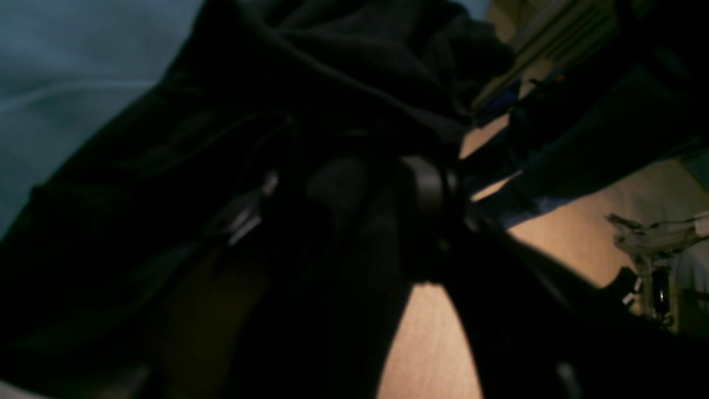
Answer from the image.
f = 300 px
[request] Give the 3D distance separating the spot at pixel [154, 76] and the spot at pixel [598, 24].
[reply] 73 cm
[request] So how far away from us is the spot at pixel [153, 44] in this picture?
[reply] 18 cm
[request] How far apart are the spot at pixel [153, 44] and the spot at pixel [380, 295] in real space, point to point?
[reply] 20 cm
[request] Work out how far the spot at pixel [67, 16] is from the camera's viewpoint.
[reply] 17 cm
[request] Determine the distance from the spot at pixel [255, 115] to the spot at pixel [628, 267].
[reply] 199 cm
